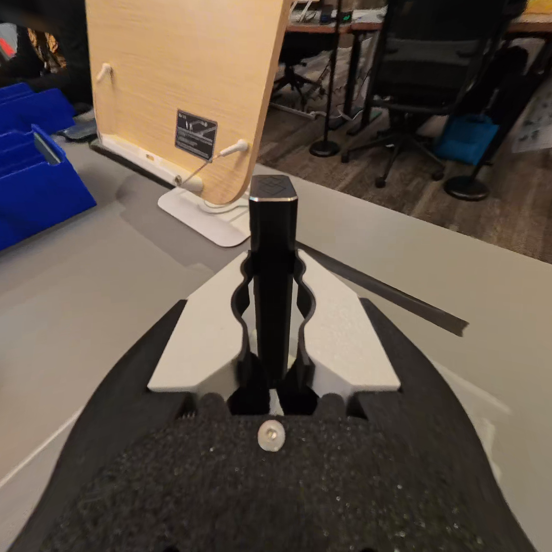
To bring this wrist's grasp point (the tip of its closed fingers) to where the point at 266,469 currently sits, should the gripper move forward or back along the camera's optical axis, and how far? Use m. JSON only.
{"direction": "back", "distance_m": 0.108}

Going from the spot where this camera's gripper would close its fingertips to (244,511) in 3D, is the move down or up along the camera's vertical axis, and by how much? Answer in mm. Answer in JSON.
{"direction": "down", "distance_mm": 56}

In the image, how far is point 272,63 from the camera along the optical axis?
7.51 inches

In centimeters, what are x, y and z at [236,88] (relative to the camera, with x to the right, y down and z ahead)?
(-3.7, -17.2, 21.3)

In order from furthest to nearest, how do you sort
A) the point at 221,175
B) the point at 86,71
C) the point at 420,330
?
1. the point at 86,71
2. the point at 420,330
3. the point at 221,175

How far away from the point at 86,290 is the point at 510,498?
517mm

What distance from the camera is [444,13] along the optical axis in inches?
39.80

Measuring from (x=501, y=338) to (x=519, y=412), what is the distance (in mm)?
77

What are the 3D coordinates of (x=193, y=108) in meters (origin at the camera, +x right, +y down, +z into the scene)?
(-0.089, -0.180, 0.250)

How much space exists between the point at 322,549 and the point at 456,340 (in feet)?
1.00

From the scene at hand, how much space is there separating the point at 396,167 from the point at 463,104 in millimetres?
477

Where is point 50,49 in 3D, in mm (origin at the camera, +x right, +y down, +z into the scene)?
(-910, -913, 933)

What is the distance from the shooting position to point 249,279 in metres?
0.12

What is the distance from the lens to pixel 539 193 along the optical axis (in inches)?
55.59

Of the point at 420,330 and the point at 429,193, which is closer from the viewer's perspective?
the point at 420,330

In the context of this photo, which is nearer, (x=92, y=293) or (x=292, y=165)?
(x=92, y=293)

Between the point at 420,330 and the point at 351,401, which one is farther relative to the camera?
the point at 420,330

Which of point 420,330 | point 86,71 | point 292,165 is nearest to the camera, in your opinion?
point 420,330

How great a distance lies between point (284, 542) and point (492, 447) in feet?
0.91

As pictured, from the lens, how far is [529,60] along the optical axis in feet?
4.32

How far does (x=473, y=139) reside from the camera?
151.4cm

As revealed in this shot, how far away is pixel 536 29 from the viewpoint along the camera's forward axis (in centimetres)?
109.6

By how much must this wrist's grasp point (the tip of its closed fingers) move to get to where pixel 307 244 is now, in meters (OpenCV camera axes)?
(0.052, -0.036, 0.220)

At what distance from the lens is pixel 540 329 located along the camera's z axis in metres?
0.27

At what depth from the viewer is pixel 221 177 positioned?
0.25 meters

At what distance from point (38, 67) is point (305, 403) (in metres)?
1.70

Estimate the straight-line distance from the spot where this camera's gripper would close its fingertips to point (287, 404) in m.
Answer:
0.17
